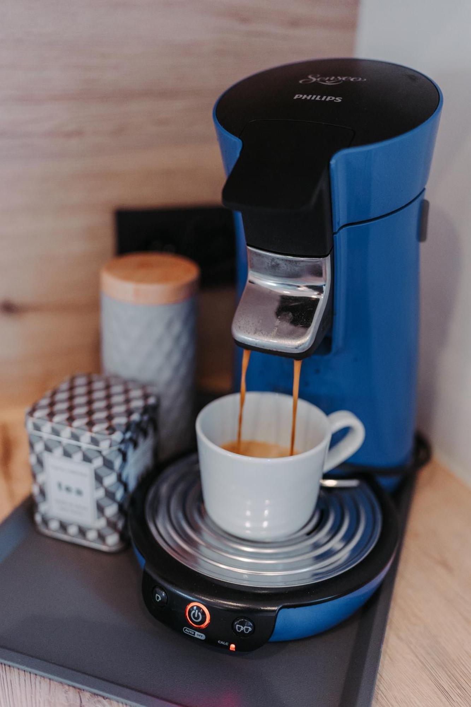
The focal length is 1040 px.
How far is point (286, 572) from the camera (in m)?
0.678
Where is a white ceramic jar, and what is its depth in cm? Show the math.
Position in the image: (154, 336)
Endpoints: (137, 253), (177, 454)
Size in pixels = √((177 - 137)² + (454 - 253)²) = 205 px
Physical size ≈ 16.4 cm
Distance from the camera = focal length · physical size / size in pixels = 1040 · 16.4 / 205 = 83.2 cm
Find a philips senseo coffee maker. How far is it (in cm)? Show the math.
Position in the image: (320, 313)
Endpoints: (252, 648), (358, 63)
Size in pixels = √((358 - 252)² + (648 - 63)²) = 595 px
Physical size ≈ 38.1 cm
Distance from the camera = focal length · physical size / size in pixels = 1040 · 38.1 / 595 = 66.6 cm
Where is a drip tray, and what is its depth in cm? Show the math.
Position in the image: (262, 560)
Endpoints: (148, 524), (375, 543)
Size in pixels = √((375 - 148)² + (543 - 524)²) = 228 px
Physical size ≈ 15.5 cm
Distance from the camera = focal length · physical size / size in pixels = 1040 · 15.5 / 228 = 70.7 cm
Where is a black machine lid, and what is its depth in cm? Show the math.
Position in the image: (336, 99)
Endpoints: (220, 99), (438, 97)
Size in pixels = √((438 - 220)² + (99 - 97)²) = 218 px
Physical size ≈ 13.9 cm
Distance from the camera = focal length · physical size / size in pixels = 1040 · 13.9 / 218 = 66.3 cm
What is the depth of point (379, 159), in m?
0.626
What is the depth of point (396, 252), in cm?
70.9
